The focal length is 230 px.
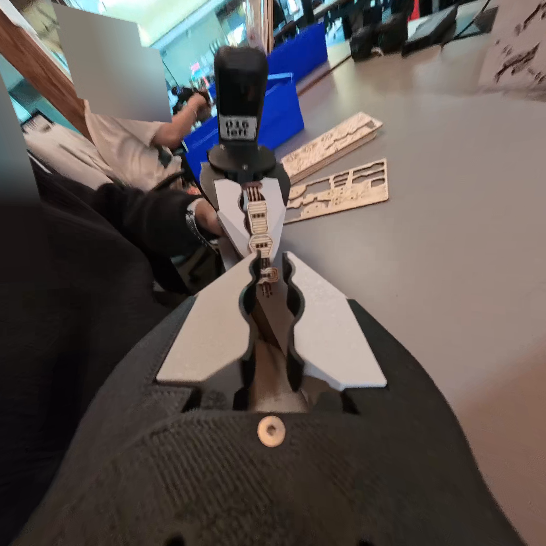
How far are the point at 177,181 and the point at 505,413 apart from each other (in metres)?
1.243

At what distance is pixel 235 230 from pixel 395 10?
2.575ft

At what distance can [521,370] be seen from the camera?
136 millimetres

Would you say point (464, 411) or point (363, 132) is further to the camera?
point (363, 132)

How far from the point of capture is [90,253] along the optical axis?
0.870 ft

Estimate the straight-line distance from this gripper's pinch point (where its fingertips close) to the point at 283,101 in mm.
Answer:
492

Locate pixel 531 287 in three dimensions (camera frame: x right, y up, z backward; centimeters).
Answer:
(17.8, -1.0, -15.7)

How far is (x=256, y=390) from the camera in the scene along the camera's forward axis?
20.9 cm

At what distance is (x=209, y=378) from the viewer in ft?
0.211

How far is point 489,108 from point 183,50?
20.533ft

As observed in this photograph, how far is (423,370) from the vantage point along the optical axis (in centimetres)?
6.7

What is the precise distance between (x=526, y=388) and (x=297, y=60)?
42.10 inches

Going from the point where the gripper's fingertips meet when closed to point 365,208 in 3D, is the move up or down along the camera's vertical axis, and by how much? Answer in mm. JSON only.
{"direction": "up", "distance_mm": 65}

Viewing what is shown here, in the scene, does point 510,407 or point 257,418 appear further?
point 510,407

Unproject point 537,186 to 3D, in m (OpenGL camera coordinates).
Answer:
(0.229, 0.074, -0.198)

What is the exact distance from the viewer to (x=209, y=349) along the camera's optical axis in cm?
7.2

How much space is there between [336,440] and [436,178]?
305 millimetres

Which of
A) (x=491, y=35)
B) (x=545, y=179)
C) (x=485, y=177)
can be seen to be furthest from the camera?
(x=491, y=35)

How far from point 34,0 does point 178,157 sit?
18.849 feet

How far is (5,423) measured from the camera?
0.150 m

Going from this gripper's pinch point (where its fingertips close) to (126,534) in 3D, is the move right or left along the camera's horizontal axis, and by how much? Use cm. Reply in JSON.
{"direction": "left", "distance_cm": 2.4}

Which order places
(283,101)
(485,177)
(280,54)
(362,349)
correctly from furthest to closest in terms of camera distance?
(280,54)
(283,101)
(485,177)
(362,349)

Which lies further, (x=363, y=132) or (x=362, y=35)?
(x=362, y=35)

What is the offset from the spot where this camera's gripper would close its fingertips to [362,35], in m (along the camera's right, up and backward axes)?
(0.238, 0.616, -0.456)

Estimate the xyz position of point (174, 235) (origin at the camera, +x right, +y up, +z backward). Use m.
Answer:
(-0.158, 0.060, -0.369)

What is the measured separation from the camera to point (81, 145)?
1092mm

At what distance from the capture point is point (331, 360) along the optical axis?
0.228 ft
